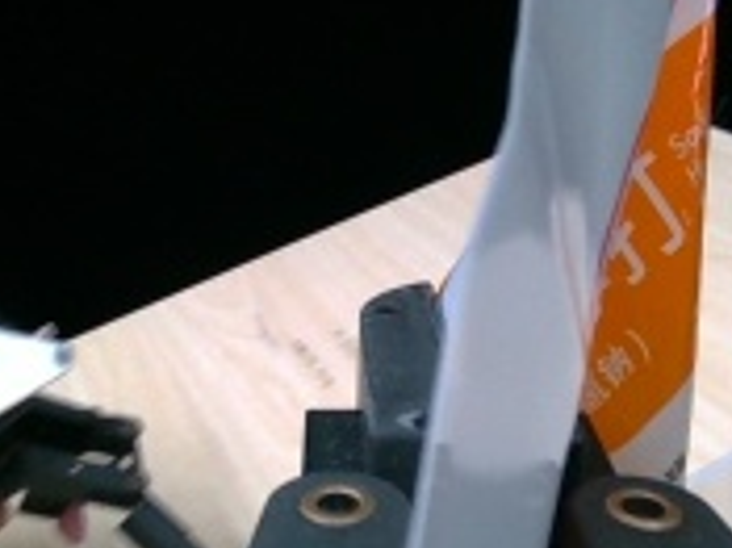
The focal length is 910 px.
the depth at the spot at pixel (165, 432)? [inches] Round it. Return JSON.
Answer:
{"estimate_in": 19}
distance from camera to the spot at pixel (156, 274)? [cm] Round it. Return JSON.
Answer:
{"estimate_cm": 110}
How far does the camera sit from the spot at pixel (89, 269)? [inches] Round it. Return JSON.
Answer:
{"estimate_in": 42}
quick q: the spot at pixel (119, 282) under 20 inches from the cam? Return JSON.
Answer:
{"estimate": false}
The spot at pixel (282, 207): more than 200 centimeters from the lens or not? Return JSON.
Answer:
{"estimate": false}
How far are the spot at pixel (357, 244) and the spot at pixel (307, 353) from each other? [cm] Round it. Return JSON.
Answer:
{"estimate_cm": 11}
